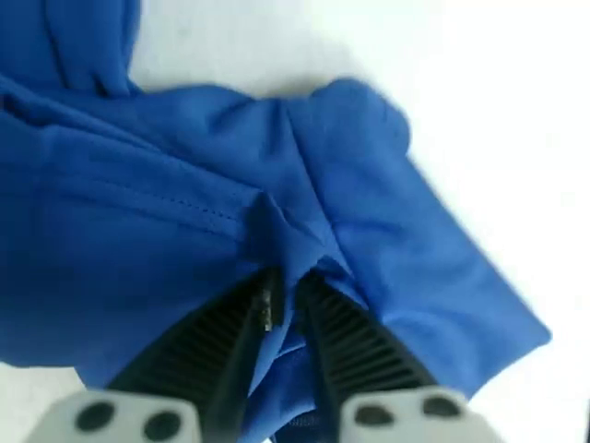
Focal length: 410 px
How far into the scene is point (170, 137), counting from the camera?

Approximately 12.9 cm.

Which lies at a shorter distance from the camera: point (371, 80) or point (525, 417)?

Point (371, 80).

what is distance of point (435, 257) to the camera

Approximately 13.6 cm.

